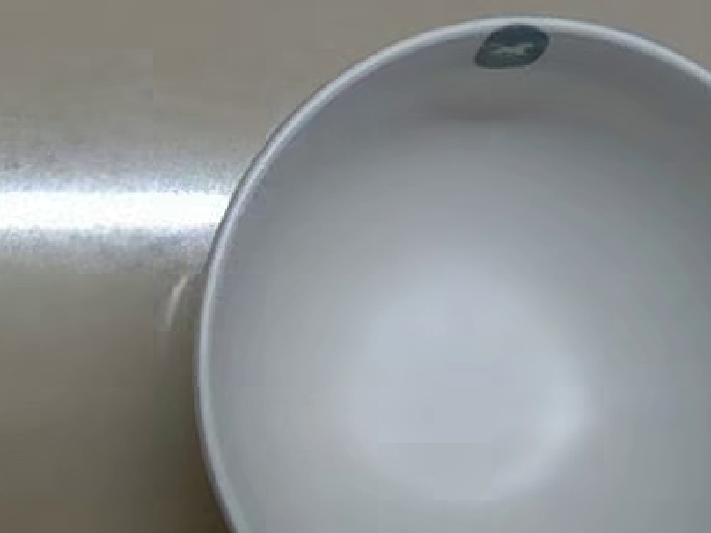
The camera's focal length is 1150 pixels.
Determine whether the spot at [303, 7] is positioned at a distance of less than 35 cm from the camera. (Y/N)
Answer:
Y.
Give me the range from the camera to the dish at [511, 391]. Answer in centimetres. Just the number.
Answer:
23.5
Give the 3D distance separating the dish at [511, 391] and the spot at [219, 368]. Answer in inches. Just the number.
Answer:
3.0
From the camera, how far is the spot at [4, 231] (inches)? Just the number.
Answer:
9.1
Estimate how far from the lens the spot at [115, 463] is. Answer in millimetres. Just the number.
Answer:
229
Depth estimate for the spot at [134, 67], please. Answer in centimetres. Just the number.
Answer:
24.2
